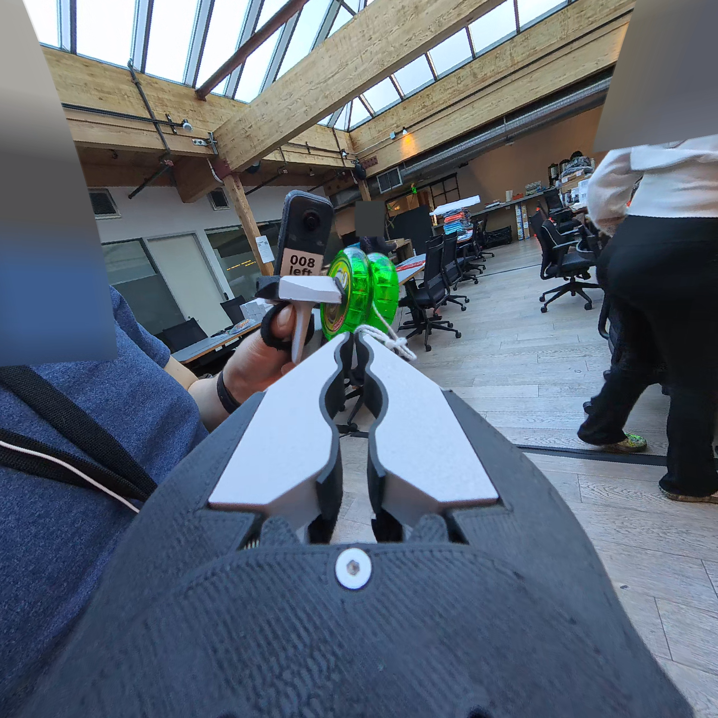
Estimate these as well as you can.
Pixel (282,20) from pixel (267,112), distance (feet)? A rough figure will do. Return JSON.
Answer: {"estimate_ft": 3}
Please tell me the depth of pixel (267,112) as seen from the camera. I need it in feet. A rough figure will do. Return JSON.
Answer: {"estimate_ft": 13}
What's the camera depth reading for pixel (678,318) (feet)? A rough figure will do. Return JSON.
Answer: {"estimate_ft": 3}
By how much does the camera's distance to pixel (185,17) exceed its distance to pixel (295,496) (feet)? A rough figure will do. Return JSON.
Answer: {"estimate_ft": 13}
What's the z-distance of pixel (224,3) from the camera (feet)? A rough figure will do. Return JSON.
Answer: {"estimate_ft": 13}
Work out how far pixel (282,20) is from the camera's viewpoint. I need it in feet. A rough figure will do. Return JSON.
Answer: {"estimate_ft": 12}
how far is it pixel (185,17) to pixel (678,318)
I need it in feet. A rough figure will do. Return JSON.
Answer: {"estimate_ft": 20}
